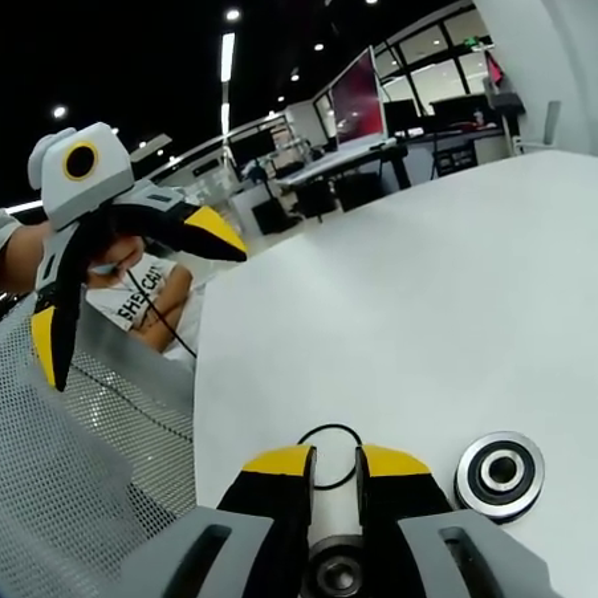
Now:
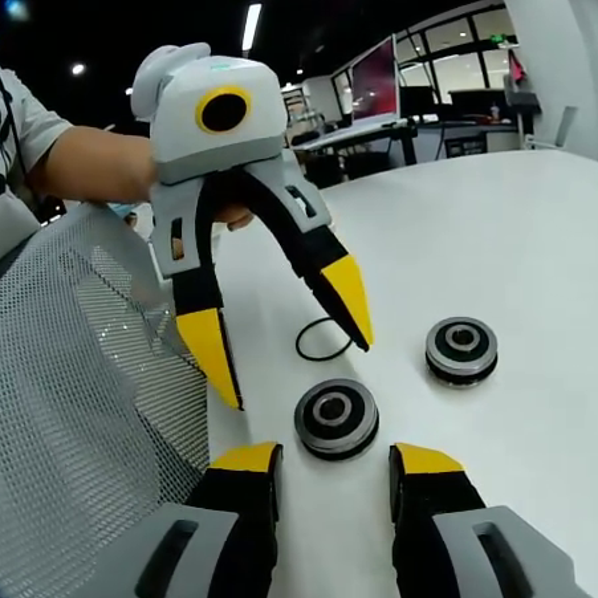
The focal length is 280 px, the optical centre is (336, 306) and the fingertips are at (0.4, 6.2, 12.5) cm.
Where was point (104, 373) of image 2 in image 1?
[92, 468]
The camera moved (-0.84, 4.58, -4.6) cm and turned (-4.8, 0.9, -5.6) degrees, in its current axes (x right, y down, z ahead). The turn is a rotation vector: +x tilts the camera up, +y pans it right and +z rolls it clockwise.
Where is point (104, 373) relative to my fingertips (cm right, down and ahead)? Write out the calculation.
Match in image 1: (92, 468)
Lens distortion: too large to triangulate
Depth ≈ 17.8 cm
Right of the camera ≈ -20.5 cm
Down from the camera ≈ 5.9 cm
Offset = (right, down, depth) - fingertips = (-20.5, 5.9, 17.8) - (0.4, 6.2, 12.5) = (-20.9, -0.3, 5.3) cm
Between the fingers? no
